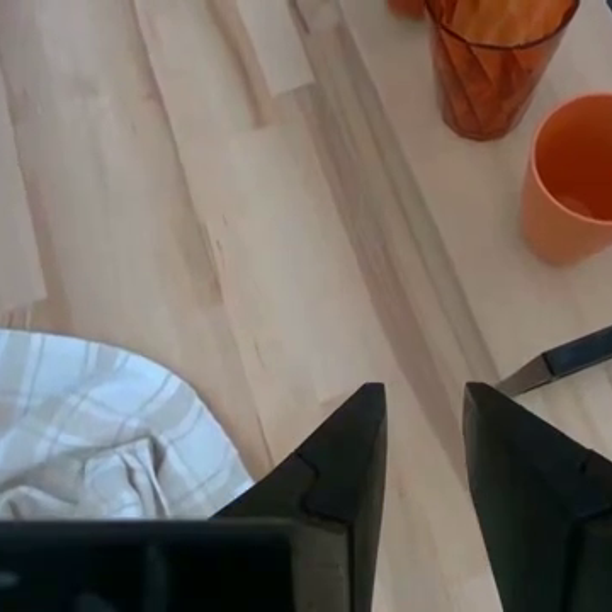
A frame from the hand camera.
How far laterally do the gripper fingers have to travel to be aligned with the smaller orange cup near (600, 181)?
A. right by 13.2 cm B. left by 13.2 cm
A
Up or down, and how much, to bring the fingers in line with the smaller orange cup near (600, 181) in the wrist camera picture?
up by 0.9 cm
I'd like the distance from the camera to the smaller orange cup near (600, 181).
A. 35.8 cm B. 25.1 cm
A
